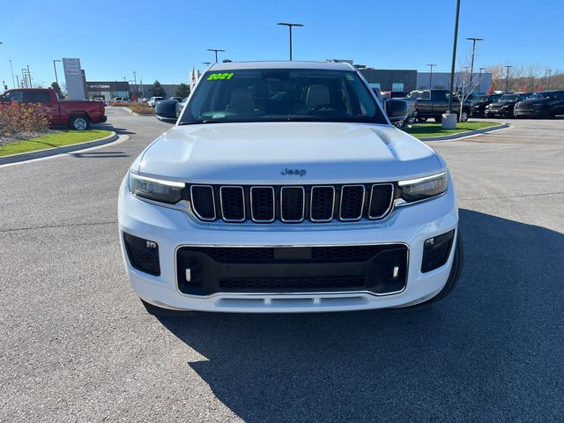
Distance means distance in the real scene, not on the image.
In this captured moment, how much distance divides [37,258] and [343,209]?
3294 millimetres

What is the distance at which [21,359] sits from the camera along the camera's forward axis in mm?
2543

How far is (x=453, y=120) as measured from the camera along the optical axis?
19203 millimetres

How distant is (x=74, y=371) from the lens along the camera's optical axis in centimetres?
244

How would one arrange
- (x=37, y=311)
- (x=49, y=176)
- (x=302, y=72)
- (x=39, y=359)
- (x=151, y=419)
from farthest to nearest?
(x=49, y=176) > (x=302, y=72) > (x=37, y=311) > (x=39, y=359) > (x=151, y=419)

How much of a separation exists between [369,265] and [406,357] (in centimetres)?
76

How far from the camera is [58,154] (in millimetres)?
11711

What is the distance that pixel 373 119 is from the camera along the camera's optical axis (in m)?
3.60

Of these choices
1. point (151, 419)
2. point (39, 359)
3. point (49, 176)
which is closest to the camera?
point (151, 419)

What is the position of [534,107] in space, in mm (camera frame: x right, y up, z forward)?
(16203, 6702, 27297)

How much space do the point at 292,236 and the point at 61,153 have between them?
38.3 ft

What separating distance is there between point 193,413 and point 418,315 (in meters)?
1.71

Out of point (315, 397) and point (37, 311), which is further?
point (37, 311)

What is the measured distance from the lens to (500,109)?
28766 millimetres

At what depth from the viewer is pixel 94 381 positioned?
2357 mm

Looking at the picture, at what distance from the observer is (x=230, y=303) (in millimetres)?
2270

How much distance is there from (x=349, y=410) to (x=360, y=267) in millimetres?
715

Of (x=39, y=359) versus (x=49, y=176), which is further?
(x=49, y=176)

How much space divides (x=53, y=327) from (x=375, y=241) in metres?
2.24

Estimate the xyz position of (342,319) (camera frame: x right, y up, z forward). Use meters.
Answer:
(0.42, -0.76, 2.99)

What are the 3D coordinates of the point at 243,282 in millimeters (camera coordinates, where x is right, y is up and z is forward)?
(-202, -373, 2238)

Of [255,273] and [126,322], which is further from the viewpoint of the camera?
[126,322]

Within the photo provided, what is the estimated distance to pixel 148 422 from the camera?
6.77ft
